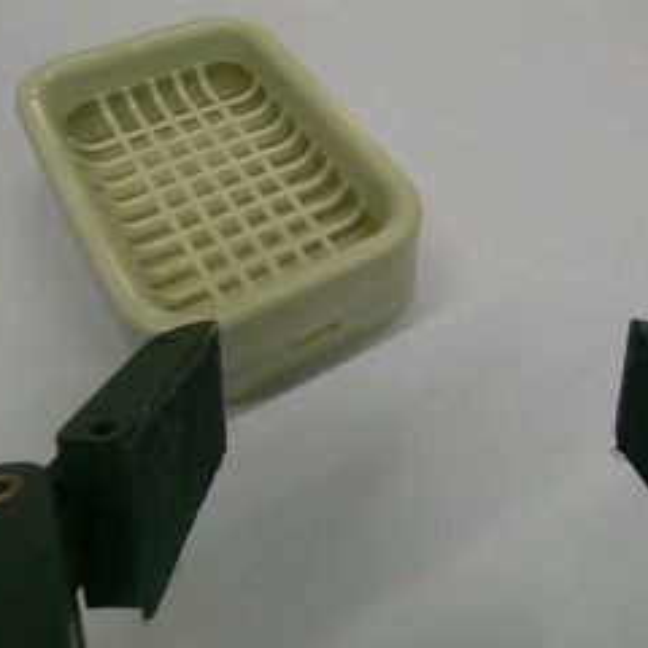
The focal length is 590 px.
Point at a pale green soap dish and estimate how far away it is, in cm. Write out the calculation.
Location: (241, 203)
Endpoints: (89, 258), (356, 121)
Size in pixels = sqrt((356 - 89)**2 + (258 - 121)**2) = 300 px
Physical size ~ 8.4 cm
Distance from the camera = focal length * physical size / size in pixels = 590 * 8.4 / 300 = 16.5 cm
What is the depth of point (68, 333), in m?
0.165
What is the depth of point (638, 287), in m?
0.185
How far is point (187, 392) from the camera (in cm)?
8.2
